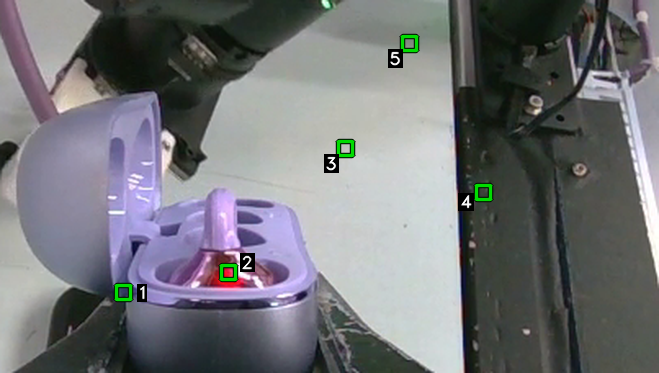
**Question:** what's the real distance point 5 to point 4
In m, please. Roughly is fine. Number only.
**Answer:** 0.14

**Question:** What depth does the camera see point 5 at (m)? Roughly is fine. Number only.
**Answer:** 0.55

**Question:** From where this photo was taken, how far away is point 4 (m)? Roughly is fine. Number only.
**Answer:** 0.48

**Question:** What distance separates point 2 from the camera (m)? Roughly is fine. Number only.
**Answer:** 0.09

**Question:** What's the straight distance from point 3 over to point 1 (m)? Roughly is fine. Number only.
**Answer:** 0.39

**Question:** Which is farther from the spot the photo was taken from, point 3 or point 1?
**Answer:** point 3

